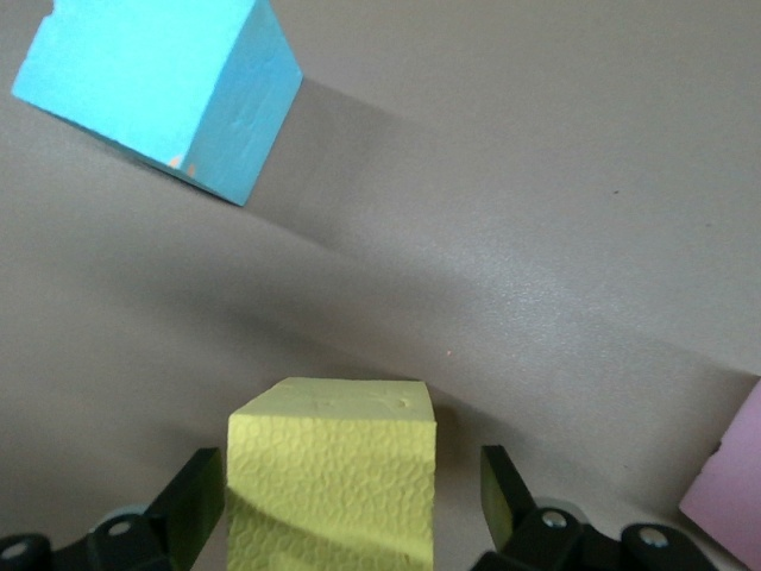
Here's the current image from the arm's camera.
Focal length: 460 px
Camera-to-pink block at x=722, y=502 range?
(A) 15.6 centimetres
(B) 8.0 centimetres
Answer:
A
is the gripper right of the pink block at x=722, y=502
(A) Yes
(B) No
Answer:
B
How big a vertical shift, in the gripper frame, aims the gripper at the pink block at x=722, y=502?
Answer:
down: 1.3 centimetres
